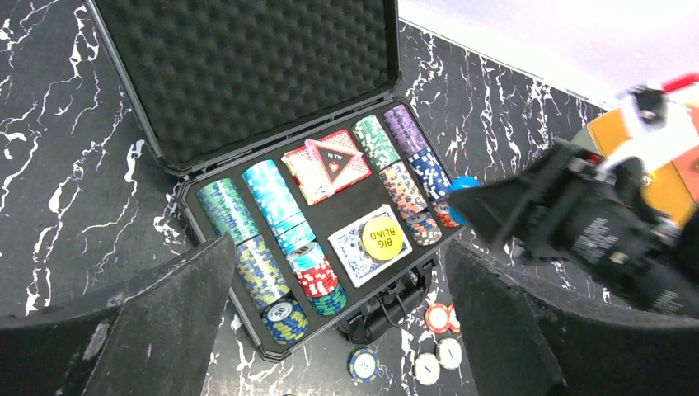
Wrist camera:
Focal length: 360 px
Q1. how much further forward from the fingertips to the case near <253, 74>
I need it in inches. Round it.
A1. 11 inches more.

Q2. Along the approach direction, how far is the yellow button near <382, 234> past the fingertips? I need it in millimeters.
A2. Estimated 151 millimeters.

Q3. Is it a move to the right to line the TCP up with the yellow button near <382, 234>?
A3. Yep.

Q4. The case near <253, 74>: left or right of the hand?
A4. Pretty sure it's left.

